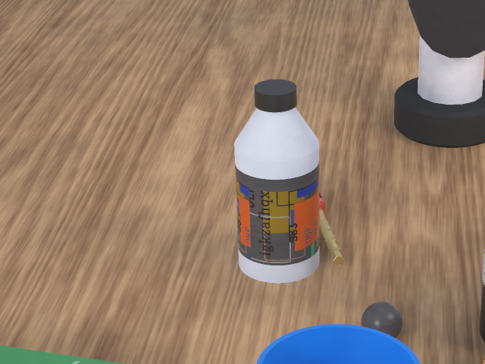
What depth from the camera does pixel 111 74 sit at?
1251 mm

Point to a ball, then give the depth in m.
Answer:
[383, 318], 0.774 m

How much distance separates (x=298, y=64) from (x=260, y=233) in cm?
44.8

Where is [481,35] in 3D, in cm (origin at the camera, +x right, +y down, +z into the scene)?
(20.7, -12.7, 101.8)

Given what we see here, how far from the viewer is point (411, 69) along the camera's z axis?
4.060 ft

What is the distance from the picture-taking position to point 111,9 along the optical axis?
4.758 feet

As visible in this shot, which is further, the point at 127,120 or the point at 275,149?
the point at 127,120

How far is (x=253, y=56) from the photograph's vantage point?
128.7 cm

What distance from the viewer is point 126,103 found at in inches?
46.41

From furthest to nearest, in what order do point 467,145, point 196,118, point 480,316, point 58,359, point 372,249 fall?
point 196,118, point 467,145, point 372,249, point 480,316, point 58,359

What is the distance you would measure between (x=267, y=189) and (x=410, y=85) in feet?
1.064

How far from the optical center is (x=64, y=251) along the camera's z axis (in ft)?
3.002

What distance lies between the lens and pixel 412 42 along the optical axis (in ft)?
4.304

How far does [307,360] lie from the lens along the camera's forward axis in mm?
664

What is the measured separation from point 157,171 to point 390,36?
0.413 metres

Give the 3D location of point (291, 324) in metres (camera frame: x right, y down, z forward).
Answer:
(0.034, 0.099, 0.813)
